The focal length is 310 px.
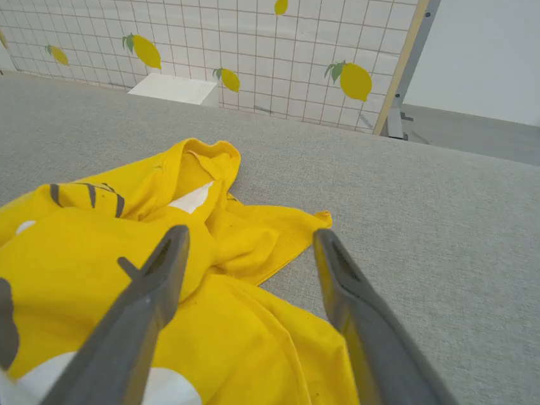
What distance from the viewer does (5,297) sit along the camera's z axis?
10.4 centimetres

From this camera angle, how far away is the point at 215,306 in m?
0.162

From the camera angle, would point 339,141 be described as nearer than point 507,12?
Yes

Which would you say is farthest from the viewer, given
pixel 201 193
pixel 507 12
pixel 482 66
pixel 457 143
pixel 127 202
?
pixel 457 143

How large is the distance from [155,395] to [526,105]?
1.161 metres

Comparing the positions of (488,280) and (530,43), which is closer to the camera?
(488,280)

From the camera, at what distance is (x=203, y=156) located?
0.263 metres

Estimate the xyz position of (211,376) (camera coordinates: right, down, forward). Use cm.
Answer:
(-2.7, 8.0, 14.2)

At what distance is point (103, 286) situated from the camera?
119 millimetres

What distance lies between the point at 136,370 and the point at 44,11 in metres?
1.191

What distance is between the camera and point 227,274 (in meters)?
0.206

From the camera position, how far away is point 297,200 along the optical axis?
278 millimetres

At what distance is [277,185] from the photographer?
291mm

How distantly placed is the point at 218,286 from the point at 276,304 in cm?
4.1

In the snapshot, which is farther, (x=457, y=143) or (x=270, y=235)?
(x=457, y=143)

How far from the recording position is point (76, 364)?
0.188 ft

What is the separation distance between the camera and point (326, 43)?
768 millimetres

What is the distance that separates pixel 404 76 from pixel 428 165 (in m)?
0.716

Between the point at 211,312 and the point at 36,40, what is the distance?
1.218 m

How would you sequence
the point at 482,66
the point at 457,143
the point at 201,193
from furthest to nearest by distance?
the point at 457,143, the point at 482,66, the point at 201,193

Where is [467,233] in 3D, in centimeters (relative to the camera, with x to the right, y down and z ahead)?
(16.0, 2.5, 26.8)

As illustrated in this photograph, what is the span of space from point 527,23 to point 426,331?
0.943 meters

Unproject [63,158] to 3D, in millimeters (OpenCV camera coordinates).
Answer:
(-208, -45, 298)
